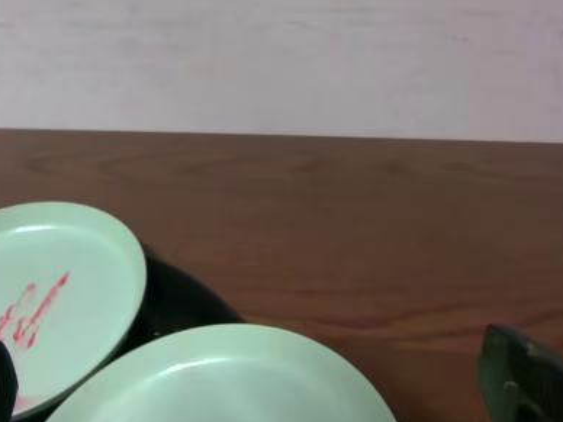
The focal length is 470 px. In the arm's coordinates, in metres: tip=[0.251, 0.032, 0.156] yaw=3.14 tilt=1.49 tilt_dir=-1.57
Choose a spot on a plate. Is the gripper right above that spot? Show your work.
Plate: pixel (28, 279)
Spot straight below the gripper: below the picture
Error right in the picture ≈ -0.154 m
Error up in the picture ≈ 0.204 m
Picture right, in the arm's axes = (cos(yaw), sin(yaw)) = (cos(3.14), sin(3.14)) = (-1.000, 0.002)
Picture up, in the arm's axes = (-sin(yaw), cos(yaw)) = (-0.002, -1.000)
Move = error right × picture right + error up × picture up = -0.154 × (-1.000, 0.002) + 0.204 × (-0.002, -1.000) = (0.154, -0.204) m
Goal = tip + move = (0.251, 0.032) + (0.154, -0.204) = (0.405, -0.172) m
Length of the move = √(0.154² + (-0.204)²) = 0.256 m
Lined up (within 0.02 m)? 0.256 ≥ 0.02, so no
